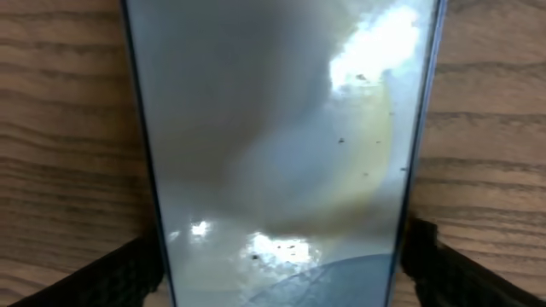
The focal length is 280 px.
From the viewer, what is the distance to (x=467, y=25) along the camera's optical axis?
73mm

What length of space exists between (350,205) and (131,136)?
0.07m

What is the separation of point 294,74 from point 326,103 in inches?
0.40

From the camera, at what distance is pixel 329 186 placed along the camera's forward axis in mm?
76

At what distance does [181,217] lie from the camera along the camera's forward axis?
0.265 feet

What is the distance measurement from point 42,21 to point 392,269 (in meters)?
0.12

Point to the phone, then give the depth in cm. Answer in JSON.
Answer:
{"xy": [281, 153], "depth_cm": 7.1}

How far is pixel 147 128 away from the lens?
0.07m

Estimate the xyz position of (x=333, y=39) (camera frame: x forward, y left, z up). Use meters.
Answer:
(0.060, -0.013, 0.025)

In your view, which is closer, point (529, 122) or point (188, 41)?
point (188, 41)

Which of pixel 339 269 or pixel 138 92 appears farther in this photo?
pixel 339 269

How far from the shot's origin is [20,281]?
10.0 cm

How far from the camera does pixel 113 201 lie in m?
0.09

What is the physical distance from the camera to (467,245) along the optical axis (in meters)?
0.10

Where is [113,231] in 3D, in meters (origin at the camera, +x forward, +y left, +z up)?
(0.093, 0.055, -0.026)

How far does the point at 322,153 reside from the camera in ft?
0.23

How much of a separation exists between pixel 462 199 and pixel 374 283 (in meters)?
0.04
